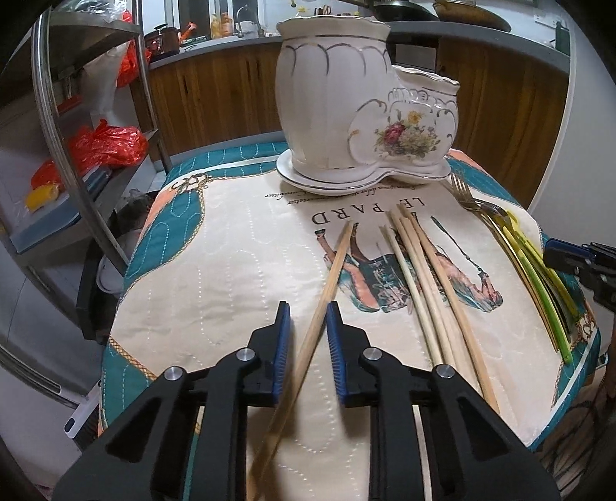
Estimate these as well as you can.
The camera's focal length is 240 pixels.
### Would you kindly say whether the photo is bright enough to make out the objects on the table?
Yes, the scene is bright enough to see the objects on the table clearly.

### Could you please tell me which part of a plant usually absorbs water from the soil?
The roots

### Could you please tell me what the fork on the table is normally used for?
Picking up and eating food

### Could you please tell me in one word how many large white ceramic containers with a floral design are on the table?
One

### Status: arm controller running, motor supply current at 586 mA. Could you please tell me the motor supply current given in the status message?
The motor supply current is 586 mA.

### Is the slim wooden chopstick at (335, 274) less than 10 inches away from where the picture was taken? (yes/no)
Yes

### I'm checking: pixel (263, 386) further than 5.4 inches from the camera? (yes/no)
No

